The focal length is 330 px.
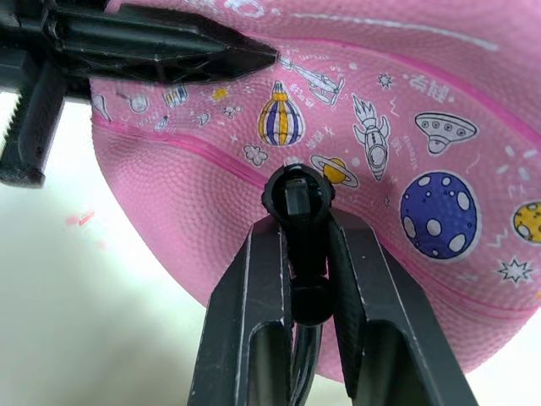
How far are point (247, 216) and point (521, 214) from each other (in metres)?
0.079

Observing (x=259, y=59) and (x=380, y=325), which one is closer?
(x=380, y=325)

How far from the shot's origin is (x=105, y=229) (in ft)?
0.732

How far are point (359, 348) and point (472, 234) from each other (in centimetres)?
4.6

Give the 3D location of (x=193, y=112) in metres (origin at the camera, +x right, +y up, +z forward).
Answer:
(-0.029, 0.033, 0.122)

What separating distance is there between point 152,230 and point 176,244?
0.012 meters

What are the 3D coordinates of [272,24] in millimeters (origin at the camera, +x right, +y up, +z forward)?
(0, 51, 95)

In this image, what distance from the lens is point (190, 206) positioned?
118 millimetres

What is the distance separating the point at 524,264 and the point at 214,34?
10.5 centimetres

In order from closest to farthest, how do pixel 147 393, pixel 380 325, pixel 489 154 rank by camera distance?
pixel 380 325 < pixel 489 154 < pixel 147 393

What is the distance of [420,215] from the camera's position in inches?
3.79

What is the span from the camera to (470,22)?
6.5 cm

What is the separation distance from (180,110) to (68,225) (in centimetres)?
15.7

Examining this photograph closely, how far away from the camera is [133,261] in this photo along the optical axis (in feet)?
0.706

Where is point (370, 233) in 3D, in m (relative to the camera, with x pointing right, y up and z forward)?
(0.024, -0.007, 0.079)

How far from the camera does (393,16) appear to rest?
7.3cm

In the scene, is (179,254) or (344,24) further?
(179,254)

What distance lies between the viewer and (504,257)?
8.1 cm

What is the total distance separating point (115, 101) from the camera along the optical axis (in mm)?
120

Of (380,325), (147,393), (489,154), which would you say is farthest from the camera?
(147,393)

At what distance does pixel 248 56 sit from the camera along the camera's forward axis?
10.7cm

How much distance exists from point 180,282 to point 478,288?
3.91 inches

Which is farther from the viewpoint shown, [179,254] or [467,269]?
[179,254]
